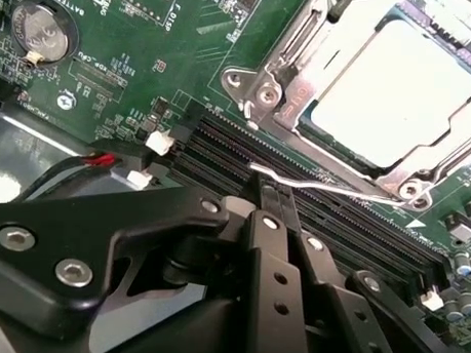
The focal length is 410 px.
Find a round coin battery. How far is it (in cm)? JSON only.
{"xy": [43, 30], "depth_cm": 14.0}
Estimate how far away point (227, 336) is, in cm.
7.8
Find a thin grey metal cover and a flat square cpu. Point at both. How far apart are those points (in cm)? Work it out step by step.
Thin grey metal cover: pixel (468, 131), depth ~ 14.2 cm
Flat square cpu: pixel (391, 76), depth ~ 13.1 cm
Gap in the image plane ~ 3.5 cm
Depth gap = 14.2 - 13.1 = 1.1 cm
Straight-line distance = sqrt(gap in the image plane**2 + depth gap**2) = sqrt(3.5**2 + 1.1**2) = 3.7 cm
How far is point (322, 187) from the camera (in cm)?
17.0
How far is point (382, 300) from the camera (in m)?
0.110
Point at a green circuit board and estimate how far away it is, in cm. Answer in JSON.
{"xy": [156, 35], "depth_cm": 14.2}
